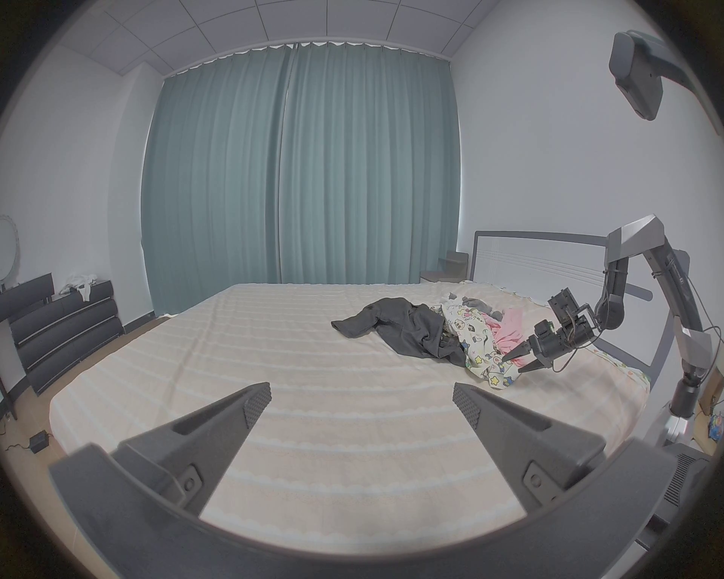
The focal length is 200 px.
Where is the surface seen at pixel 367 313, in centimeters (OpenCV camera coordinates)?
(2.3, 9.0, 73.8)

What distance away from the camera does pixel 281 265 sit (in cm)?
162.3

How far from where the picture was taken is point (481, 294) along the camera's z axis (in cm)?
91.3

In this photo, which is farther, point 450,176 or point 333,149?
point 450,176

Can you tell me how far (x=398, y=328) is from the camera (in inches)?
25.08

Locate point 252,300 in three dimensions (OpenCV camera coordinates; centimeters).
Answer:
(-63.3, 6.1, 104.6)

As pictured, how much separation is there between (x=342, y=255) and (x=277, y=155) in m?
1.044

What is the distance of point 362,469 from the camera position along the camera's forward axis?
24.2 cm

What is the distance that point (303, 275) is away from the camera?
1687 millimetres

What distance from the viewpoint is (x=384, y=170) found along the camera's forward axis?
1.529 metres

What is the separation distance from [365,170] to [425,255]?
0.973 meters

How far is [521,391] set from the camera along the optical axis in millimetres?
370

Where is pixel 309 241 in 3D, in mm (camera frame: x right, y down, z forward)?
(-440, -413, 1613)

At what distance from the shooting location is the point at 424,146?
1517 mm

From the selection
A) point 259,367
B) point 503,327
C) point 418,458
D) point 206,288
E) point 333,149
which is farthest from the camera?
point 206,288

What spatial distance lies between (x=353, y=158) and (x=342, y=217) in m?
0.536

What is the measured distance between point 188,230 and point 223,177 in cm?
60.7

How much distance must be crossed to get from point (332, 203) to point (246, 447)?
164.7 centimetres

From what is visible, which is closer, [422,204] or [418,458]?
[418,458]

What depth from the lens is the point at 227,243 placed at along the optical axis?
5.001 ft

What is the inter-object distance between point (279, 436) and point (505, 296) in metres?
1.076

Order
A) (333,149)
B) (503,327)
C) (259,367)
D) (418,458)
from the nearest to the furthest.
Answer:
1. (418,458)
2. (259,367)
3. (503,327)
4. (333,149)
